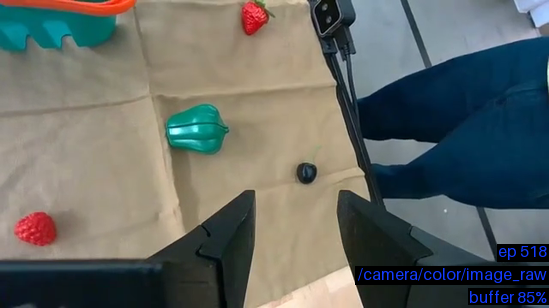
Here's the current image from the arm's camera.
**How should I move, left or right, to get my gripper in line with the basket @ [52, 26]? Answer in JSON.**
{"estimate": "left"}

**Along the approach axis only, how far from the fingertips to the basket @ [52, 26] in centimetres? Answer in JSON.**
{"estimate_cm": 14.7}

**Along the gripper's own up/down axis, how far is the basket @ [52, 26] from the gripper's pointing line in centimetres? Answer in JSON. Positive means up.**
{"up_cm": 7.8}

